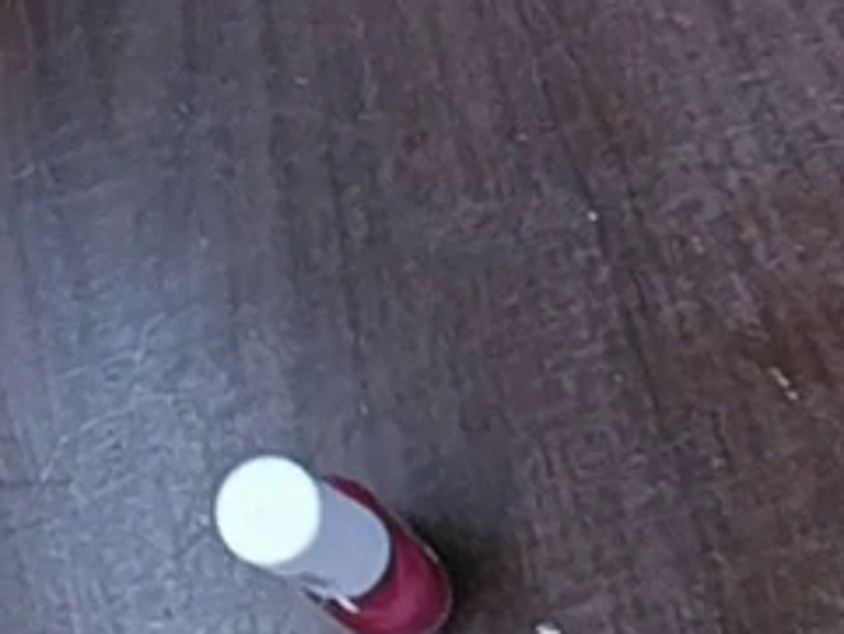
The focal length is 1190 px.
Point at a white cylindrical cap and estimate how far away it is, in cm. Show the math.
Location: (288, 523)
Endpoints: (281, 575), (326, 484)
Size in pixels = sqrt((326 - 281)^2 + (575 - 484)^2) = 102 px
Physical size ≈ 1.4 cm
Depth = focal length * physical size / size in pixels = 1190 * 1.4 / 102 = 16.3 cm
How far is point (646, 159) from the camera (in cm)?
25.8
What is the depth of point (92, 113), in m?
0.288
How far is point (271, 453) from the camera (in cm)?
24.8
